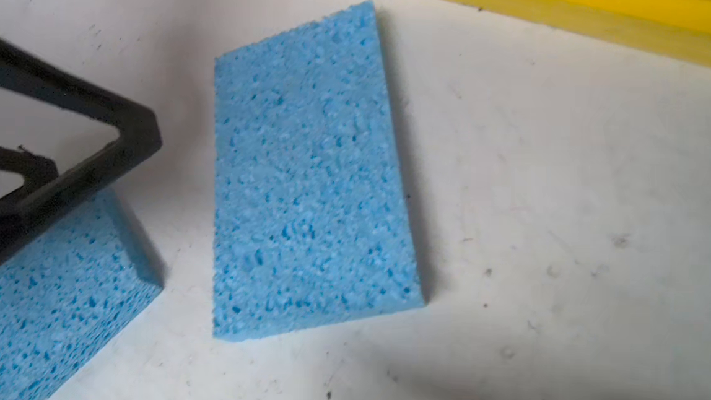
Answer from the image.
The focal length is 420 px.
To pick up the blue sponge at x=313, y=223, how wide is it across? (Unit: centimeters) 7.3 centimeters.
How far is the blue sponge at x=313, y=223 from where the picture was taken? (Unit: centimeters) 15.0 centimeters.
